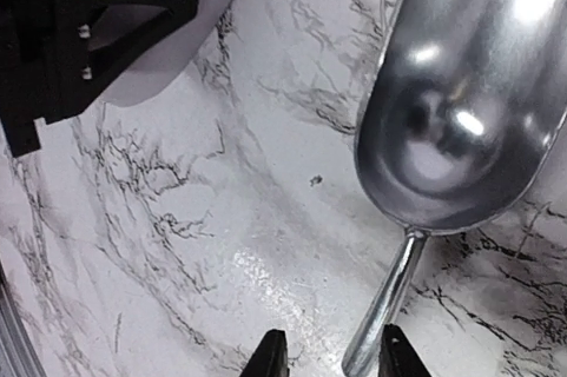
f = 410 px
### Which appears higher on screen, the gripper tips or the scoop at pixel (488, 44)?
the scoop at pixel (488, 44)

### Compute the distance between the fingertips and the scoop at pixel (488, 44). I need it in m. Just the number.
0.10

